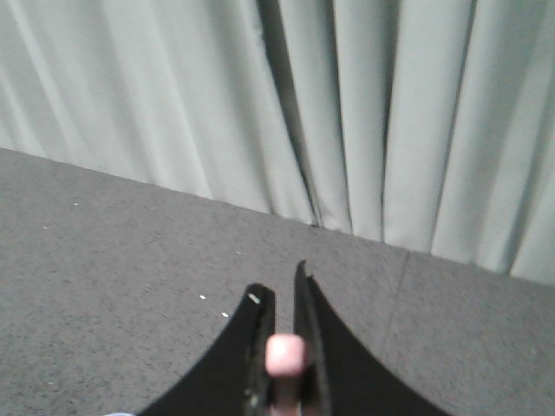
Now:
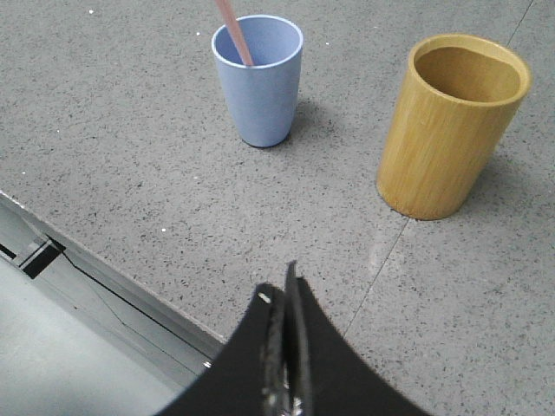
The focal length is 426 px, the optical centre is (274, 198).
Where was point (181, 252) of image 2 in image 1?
out of view
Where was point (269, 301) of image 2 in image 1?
on the gripper
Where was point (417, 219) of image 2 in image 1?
out of view
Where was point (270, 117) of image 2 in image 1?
out of view
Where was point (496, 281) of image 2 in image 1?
out of view
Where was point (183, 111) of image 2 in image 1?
out of view
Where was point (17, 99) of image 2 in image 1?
out of view
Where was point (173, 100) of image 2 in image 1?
out of view
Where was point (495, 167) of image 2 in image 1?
out of view
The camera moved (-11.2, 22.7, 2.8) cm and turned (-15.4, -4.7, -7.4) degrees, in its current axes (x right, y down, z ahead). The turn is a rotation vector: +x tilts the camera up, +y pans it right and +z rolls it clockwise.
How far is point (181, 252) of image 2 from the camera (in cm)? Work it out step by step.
In image 1: out of view, so can't triangulate
Depth by eye ~ 36.2 cm
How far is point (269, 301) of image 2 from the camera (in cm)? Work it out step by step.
In image 1: it moves with the camera, so can't triangulate
Depth by eye ~ 9.9 cm
